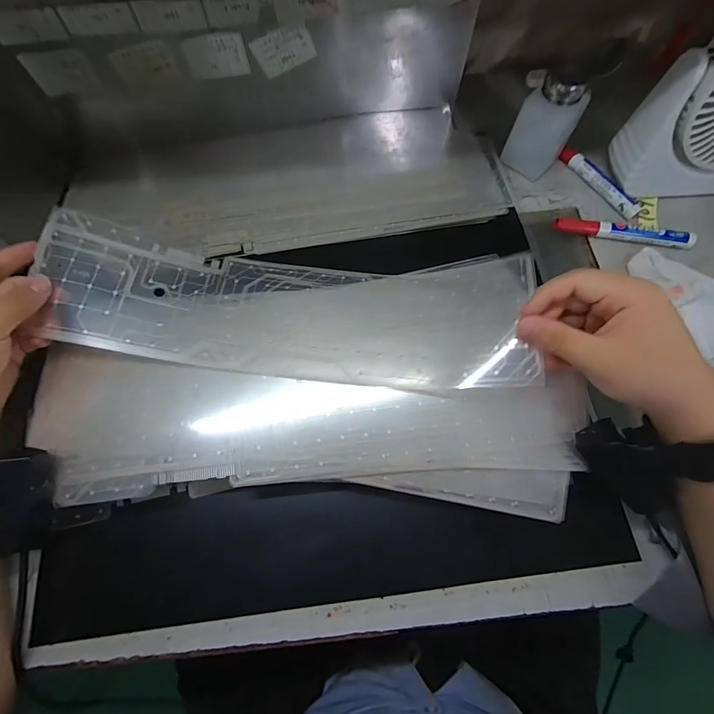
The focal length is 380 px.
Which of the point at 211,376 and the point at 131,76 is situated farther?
the point at 131,76

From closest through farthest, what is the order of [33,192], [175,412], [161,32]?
[175,412], [161,32], [33,192]

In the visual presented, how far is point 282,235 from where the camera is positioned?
402 mm

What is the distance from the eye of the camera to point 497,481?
306 mm

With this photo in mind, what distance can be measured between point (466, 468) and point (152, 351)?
0.273m

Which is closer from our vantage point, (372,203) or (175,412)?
(175,412)

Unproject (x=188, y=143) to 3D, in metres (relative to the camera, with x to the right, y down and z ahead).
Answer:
(-0.200, -0.253, 0.446)

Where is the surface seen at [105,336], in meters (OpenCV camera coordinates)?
(-0.204, -0.017, 0.305)

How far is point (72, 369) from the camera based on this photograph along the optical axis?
0.319 meters

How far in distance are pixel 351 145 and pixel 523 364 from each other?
35.2cm

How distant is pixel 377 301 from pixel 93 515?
0.304m

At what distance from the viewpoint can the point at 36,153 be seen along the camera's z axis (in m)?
0.402

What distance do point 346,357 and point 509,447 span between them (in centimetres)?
15.3

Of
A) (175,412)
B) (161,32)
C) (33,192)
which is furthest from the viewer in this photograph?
(33,192)

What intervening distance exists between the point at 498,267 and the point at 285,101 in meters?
0.320

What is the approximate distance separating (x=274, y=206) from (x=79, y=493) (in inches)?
12.77

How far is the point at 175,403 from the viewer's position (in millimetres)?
307

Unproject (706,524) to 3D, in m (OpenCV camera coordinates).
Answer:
(0.250, 0.119, 0.269)

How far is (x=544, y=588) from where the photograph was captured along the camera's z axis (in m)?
0.298

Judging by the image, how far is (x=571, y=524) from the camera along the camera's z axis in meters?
0.308

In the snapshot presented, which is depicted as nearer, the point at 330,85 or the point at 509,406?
the point at 509,406

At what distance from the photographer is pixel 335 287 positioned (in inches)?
13.54

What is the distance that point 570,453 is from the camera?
1.009 feet
